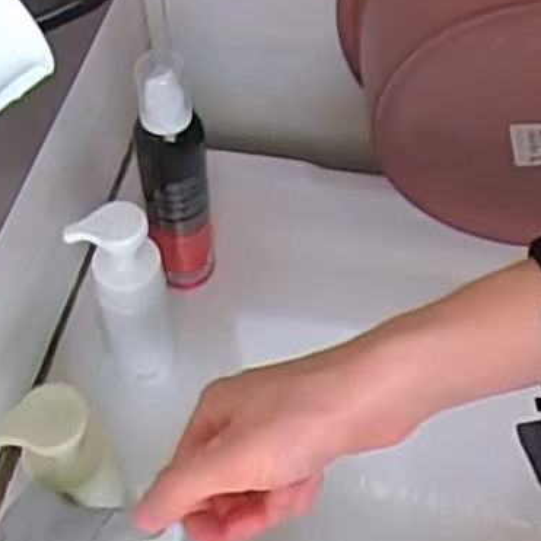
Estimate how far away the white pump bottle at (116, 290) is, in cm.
61.1
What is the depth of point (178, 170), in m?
0.62
